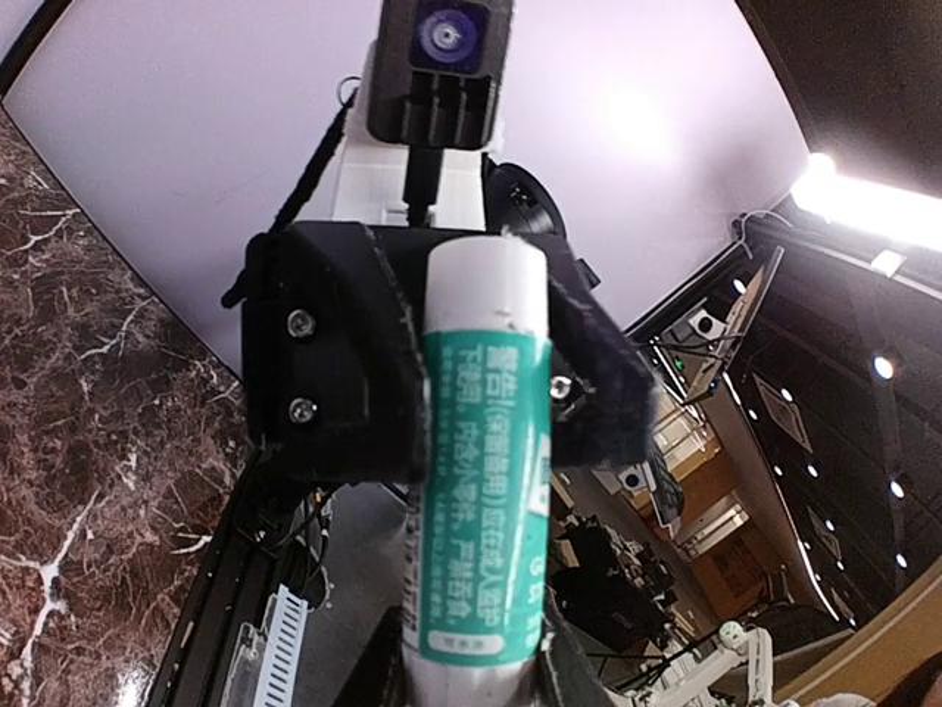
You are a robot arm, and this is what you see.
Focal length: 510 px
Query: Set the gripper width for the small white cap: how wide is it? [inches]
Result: 0.8
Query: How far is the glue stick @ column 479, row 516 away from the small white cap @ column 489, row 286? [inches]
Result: 1.4
